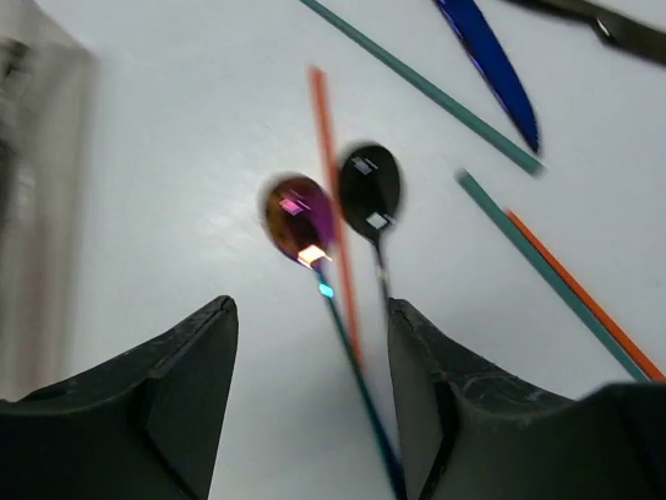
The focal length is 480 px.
The left/right displacement of the orange chopstick seen at (328,164) relative to the tool tip is 0.5 cm to the right.
Looking down the gripper's axis, the fingertips are behind the pink spoon seen at (300,215) by 10.2 cm.
Compared with the fingertips, the dark knife seen at (606,23) sits off to the side by 16.6 cm to the right.
With respect to the fingers, the green chopstick seen at (410,79) is located on the right.
In the photo, the blue knife seen at (484,54) is found to the right of the gripper.
Measured along the approach axis, the fingertips are short of the dark spoon seen at (371,185) by 11.6 cm.
To line up with the dark spoon seen at (371,185), the gripper must shift right.
